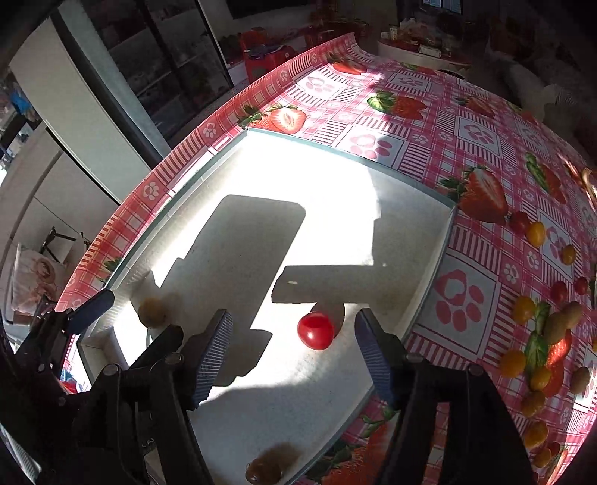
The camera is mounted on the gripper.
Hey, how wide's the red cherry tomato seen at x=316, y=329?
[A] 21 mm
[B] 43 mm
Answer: A
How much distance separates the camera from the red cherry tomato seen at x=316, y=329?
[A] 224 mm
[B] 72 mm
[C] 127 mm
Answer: C
